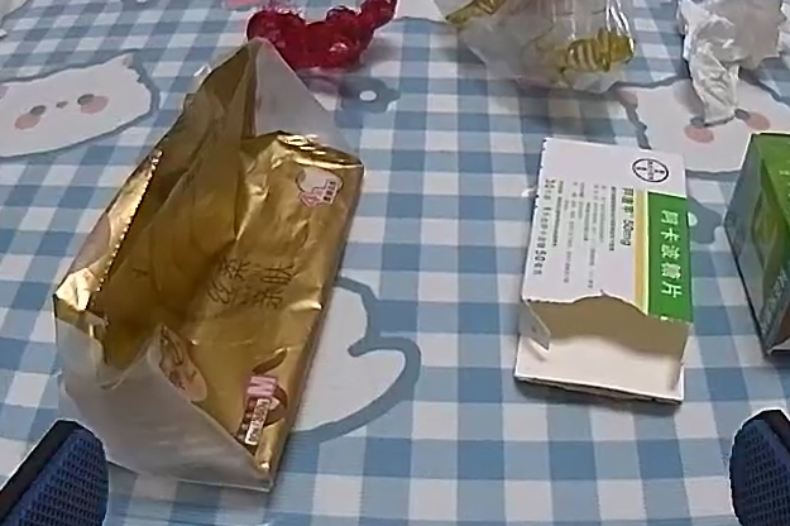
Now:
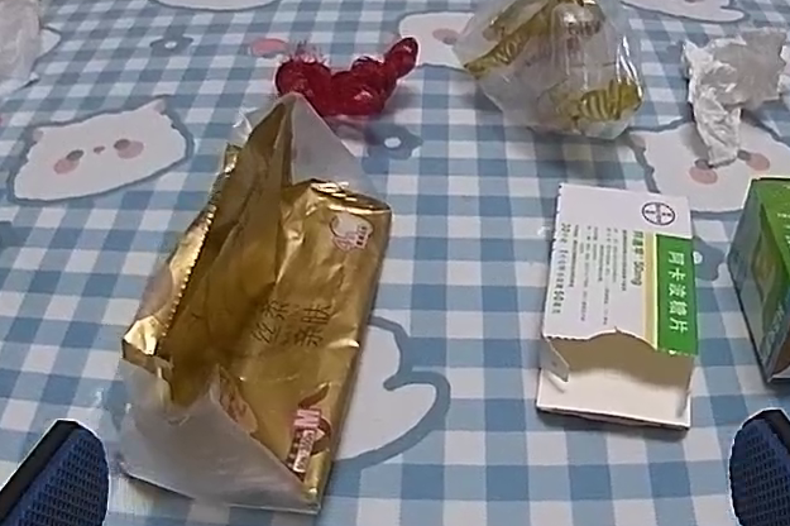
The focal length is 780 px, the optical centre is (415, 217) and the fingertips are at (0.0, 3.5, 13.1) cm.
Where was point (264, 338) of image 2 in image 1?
[220, 299]
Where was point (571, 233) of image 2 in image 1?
[556, 189]
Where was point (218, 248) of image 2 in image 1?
[163, 197]
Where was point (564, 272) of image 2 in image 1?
[547, 230]
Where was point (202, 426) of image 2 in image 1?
[140, 391]
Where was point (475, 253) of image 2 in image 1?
[453, 211]
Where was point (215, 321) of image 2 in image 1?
[163, 278]
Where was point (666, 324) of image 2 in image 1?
[658, 288]
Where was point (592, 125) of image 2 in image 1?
[579, 77]
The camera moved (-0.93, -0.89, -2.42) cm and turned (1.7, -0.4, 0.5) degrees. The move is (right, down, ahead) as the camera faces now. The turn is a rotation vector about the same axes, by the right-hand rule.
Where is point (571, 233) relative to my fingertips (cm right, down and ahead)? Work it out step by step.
In image 1: (556, 189)
Lens distortion: small
Corrected for the turn = (556, 189) rotated by (-1.7, 0.4, -0.5) degrees = (561, 211)
Shift in y = 211 - 233 = -22 px
Pixels from centre = 211 - 217 = -6 px
Depth = (focal length × move down - pixels from centre × move ahead) / shift = (780 × (-0.89) - (-6) × (-2.42)) / (-22) = (-694.2 - 14.52) / (-22) = -708.72 / (-22) = 32.2 cm
Right of the camera ≈ 6.6 cm
Down from the camera ≈ 0.7 cm
From the fingertips = (right, down, depth) - fingertips = (6.6, 0.7, 32.2) - (0.0, 3.5, 13.1) = (6.6, -2.8, 19.1) cm
Is that point where the fingertips would close? no
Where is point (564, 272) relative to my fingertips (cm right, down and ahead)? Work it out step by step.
In image 1: (547, 230)
Lens distortion: small
Corrected for the turn = (547, 230) rotated by (-1.7, 0.4, -0.5) degrees = (553, 252)
Shift in y = 252 - 272 = -20 px
Pixels from centre = 252 - 217 = 35 px
Depth = (focal length × move down - pixels from centre × move ahead) / shift = (780 × (-0.89) - 35 × (-2.42)) / (-20) = (-694.2 - (-84.7)) / (-20) = -609.5 / (-20) = 30.5 cm
Right of the camera = (x - centre x) × depth / focal length = (564 - 415) × 30.5 / 780 = 5.8 cm
Down from the camera = (y - centre y) × depth / focal length = (272 - 217) × 30.5 / 780 = 2.2 cm
From the fingertips = (right, down, depth) - fingertips = (5.8, 2.2, 30.5) - (0.0, 3.5, 13.1) = (5.8, -1.3, 17.4) cm
Is that point where the fingertips would close? no
